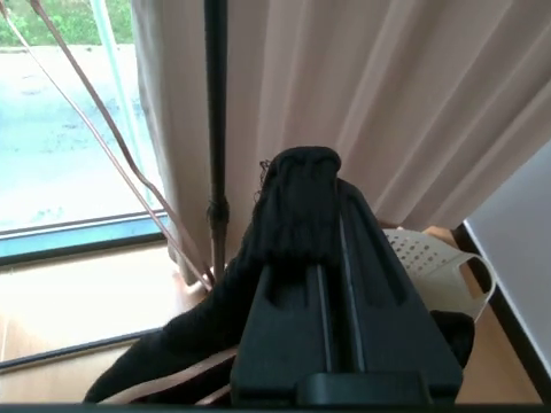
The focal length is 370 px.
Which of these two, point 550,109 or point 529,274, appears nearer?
point 550,109

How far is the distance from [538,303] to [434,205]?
0.51 m

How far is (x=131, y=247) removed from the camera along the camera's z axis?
139.9cm

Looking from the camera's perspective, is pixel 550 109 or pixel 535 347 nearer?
pixel 550 109

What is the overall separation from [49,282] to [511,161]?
155.5 centimetres

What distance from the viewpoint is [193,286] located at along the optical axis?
1.35m

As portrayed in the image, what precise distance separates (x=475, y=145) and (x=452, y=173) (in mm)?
138

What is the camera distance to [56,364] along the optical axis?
3.735 ft

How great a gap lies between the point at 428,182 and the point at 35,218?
1366mm

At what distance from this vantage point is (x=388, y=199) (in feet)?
3.84

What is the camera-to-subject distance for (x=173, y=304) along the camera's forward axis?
51.04 inches

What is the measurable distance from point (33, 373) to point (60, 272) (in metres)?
0.33

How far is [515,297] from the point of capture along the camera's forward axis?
4.412 feet

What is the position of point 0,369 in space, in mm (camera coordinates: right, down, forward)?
(-804, 480, 1111)

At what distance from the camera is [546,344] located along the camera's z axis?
1.27 m

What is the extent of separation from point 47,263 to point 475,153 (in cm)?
144.2

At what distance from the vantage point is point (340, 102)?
0.79m

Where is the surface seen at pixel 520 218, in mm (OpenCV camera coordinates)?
(865, 42, 1255)

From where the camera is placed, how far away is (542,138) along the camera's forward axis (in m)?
1.03

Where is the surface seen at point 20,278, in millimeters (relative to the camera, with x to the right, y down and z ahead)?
(-853, 240, 1268)
